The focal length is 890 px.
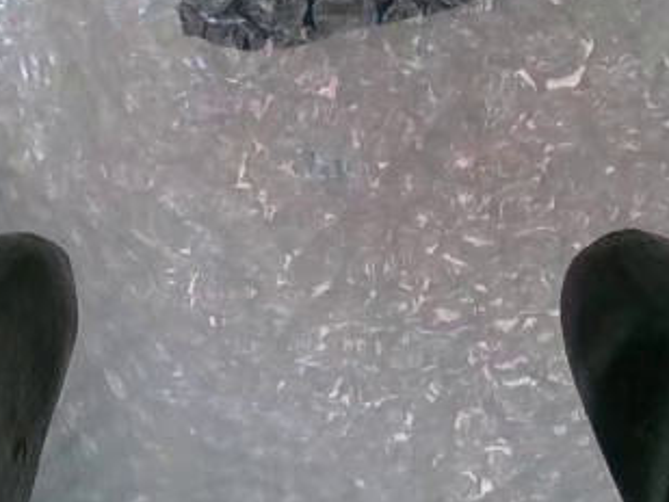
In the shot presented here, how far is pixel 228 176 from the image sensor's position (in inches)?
6.63

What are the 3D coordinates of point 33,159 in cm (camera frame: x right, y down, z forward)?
(-6.5, -2.0, 18.3)

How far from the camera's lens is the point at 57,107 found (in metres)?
0.170

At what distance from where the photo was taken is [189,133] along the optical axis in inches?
6.43

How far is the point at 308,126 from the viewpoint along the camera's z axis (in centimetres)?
16.0

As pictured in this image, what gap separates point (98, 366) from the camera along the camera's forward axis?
21.9 centimetres

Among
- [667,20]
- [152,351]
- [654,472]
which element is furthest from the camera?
[152,351]

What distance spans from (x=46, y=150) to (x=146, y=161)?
26mm

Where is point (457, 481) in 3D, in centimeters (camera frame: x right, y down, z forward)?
(2.9, 5.5, 21.6)

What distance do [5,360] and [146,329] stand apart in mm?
126

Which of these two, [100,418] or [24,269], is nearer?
[24,269]

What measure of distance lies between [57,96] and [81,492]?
0.469 ft

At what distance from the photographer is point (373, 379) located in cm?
19.9

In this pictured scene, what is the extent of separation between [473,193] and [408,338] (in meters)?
0.040

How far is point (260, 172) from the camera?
0.548 ft

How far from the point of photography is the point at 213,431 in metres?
0.220

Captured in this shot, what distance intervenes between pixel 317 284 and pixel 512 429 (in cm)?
5.8

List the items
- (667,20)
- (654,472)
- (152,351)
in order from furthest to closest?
(152,351), (667,20), (654,472)

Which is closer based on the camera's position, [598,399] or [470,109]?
[598,399]

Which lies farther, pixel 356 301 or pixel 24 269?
pixel 356 301

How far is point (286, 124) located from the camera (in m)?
0.160

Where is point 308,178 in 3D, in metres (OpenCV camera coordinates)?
(-0.005, -0.014, 0.167)

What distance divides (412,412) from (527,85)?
3.36 inches
